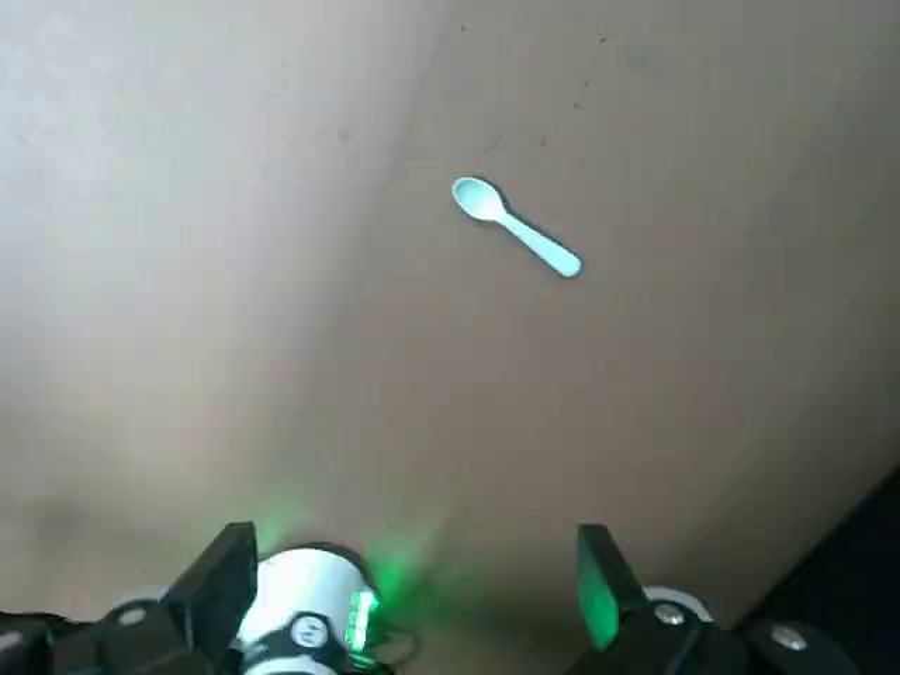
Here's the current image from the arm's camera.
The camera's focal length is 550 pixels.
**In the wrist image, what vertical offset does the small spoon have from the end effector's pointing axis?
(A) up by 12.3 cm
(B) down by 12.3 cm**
(A) up by 12.3 cm

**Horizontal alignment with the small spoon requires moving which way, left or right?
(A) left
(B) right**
(B) right

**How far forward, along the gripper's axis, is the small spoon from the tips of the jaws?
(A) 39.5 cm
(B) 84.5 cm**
(A) 39.5 cm

